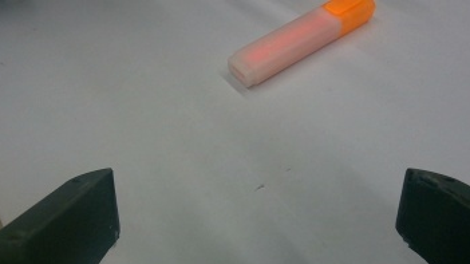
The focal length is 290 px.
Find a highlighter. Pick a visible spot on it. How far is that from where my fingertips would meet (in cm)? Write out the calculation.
Where the fingertips would meet: at (254, 177), depth ≈ 11.2 cm
Highlighter: at (303, 40), depth ≈ 19.1 cm
Ahead = object depth - fingertip depth = 19.1 - 11.2 = 7.9 cm
Right of the fingertips ≈ 3.9 cm
Down from the fingertips ≈ -8.5 cm
Total distance = sqrt(ahead^2 + right^2 + down^2) = sqrt(7.9^2 + 3.9^2 + (-8.5)^2) = 12.2 cm
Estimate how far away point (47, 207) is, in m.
0.069
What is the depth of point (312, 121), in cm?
17.5
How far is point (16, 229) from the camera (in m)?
0.060
